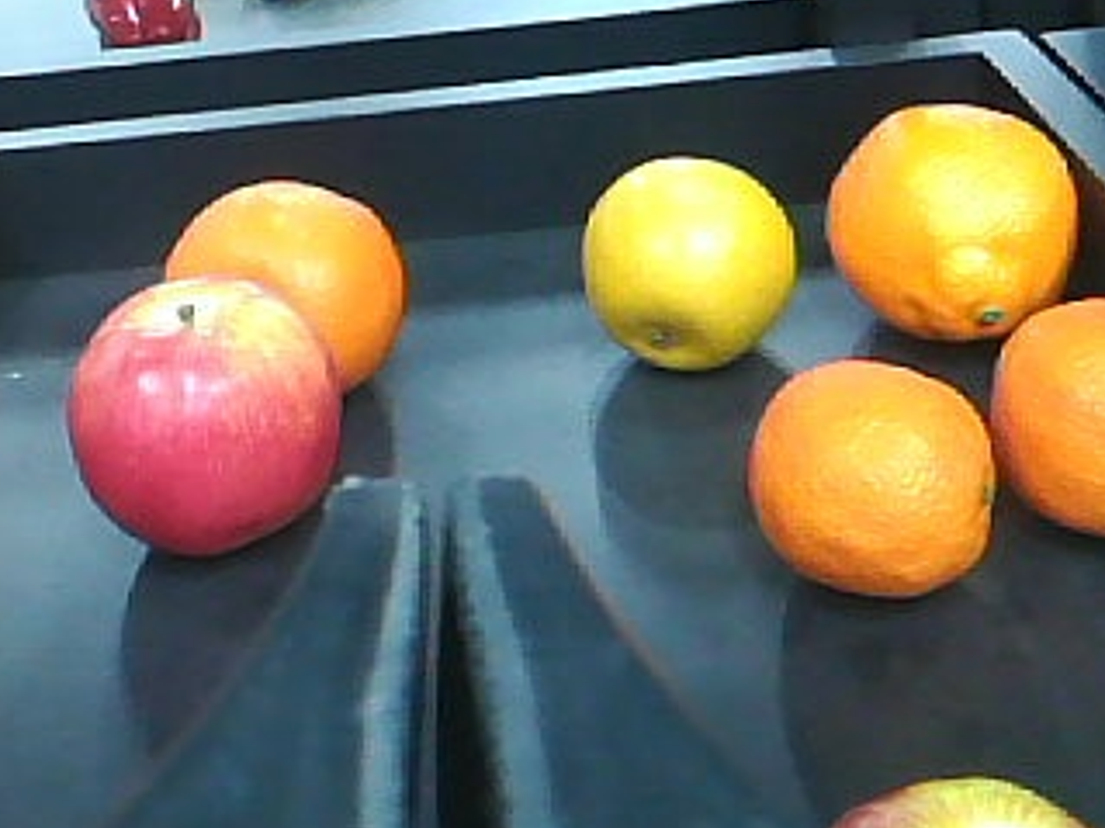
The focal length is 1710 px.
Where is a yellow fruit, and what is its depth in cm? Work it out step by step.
Pixel: (687, 240)
Edge pixels: (583, 263), (794, 263)
Apparent size = 794 − 583 = 211 px
Actual size ≈ 8.2 cm
Distance from the camera = focal length × actual size / apparent size = 1710 × 8.2 / 211 = 66.5 cm
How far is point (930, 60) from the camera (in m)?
0.79
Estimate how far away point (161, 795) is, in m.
0.08
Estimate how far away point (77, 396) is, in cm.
59.2
